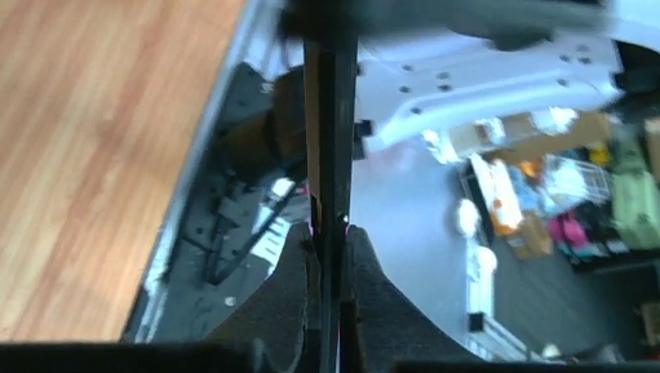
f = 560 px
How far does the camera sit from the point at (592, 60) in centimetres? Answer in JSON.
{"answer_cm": 38.7}
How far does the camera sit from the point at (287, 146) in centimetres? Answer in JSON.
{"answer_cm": 44.4}
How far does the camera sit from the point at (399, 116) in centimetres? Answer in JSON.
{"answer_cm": 41.4}
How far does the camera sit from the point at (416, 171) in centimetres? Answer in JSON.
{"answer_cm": 80.6}
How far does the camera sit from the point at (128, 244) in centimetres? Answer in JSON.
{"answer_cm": 42.0}
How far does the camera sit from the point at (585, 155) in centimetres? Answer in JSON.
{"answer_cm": 409.4}
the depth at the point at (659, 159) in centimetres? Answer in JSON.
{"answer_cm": 381.9}
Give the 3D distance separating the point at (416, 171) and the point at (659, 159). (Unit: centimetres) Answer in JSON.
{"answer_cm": 371.4}
